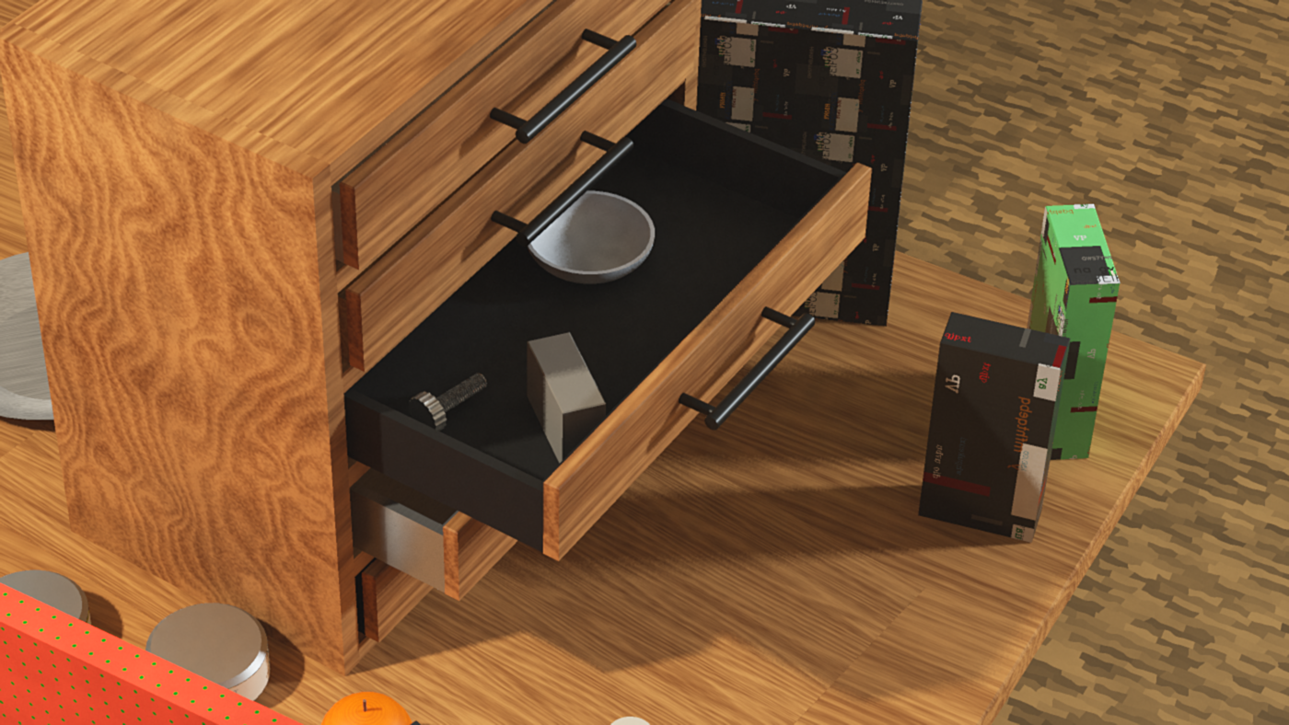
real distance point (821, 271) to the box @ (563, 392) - 0.8 ft.
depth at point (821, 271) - 6.8 ft.
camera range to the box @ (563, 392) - 6.3 ft.
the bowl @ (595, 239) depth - 6.9 ft.
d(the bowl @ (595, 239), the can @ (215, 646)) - 1.3 ft.
